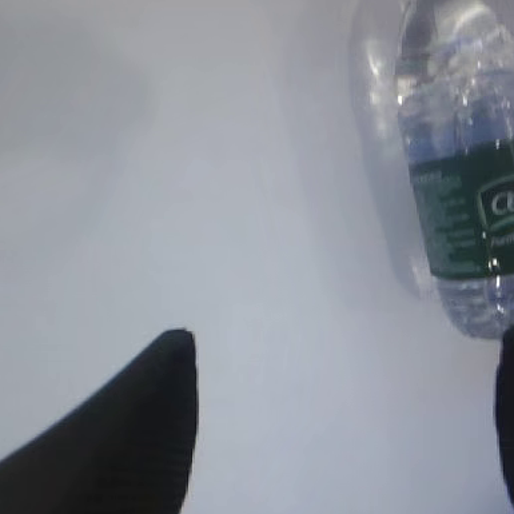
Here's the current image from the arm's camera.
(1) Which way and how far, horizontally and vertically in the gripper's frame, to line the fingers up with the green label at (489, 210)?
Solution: right by 0.059 metres, down by 0.024 metres
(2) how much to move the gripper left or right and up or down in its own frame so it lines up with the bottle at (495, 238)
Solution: right by 0.062 metres, down by 0.035 metres
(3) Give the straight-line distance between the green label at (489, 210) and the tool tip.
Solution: 0.157 metres
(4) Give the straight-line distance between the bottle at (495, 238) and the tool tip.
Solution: 0.157 metres
